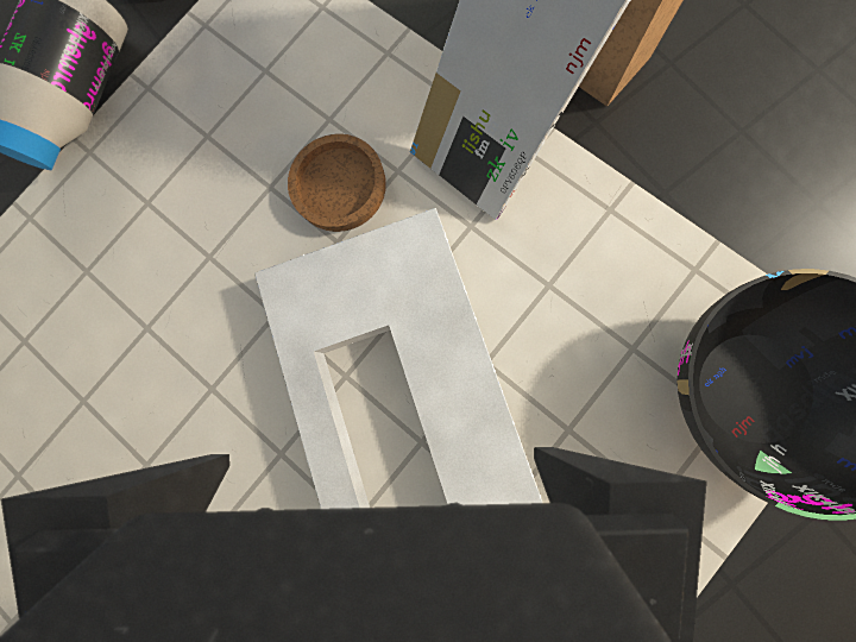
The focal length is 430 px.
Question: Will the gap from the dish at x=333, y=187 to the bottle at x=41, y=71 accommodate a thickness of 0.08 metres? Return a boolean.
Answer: true

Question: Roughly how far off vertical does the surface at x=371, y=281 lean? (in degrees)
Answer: 90

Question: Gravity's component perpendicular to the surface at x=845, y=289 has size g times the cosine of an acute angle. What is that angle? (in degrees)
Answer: 82

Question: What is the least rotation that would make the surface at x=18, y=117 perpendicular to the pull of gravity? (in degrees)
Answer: 40

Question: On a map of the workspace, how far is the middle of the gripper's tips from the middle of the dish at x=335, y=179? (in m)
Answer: 0.14

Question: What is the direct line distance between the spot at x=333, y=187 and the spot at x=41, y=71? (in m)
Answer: 0.16

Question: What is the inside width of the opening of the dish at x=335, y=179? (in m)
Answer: 0.04

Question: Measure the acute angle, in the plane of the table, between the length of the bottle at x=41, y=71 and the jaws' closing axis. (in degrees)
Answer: 72

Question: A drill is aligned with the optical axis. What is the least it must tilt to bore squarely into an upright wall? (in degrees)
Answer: 81

